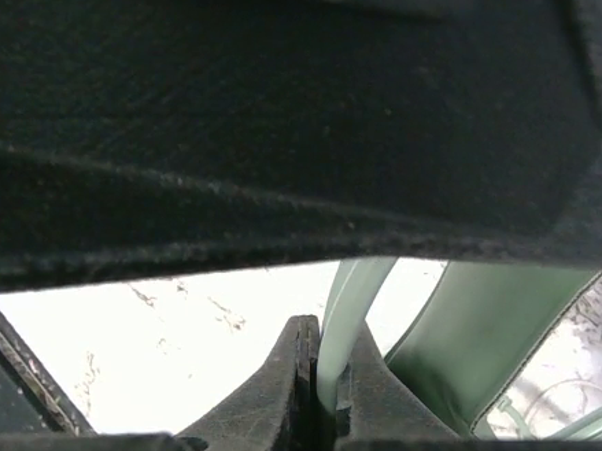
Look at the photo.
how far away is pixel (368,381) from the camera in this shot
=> ~9.7 cm
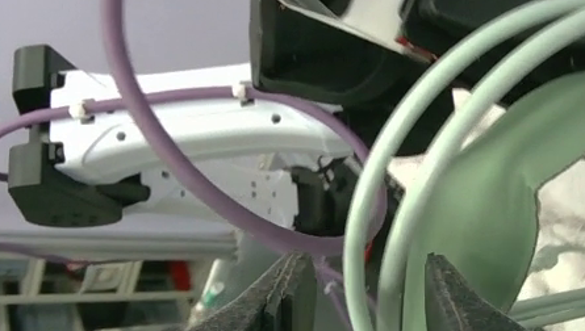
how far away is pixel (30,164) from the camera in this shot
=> ~36.6 cm
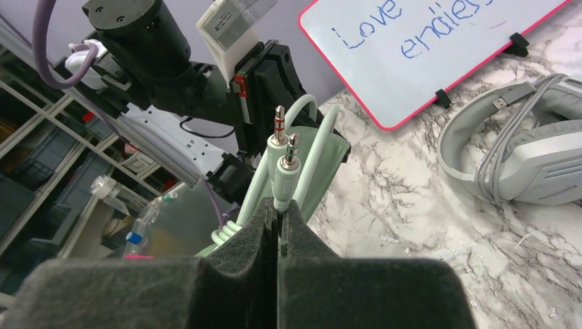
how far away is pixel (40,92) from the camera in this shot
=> ~226.3 cm
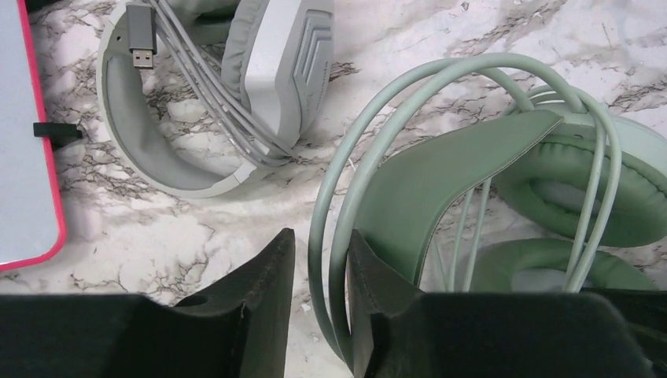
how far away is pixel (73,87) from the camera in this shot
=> ~34.5 cm
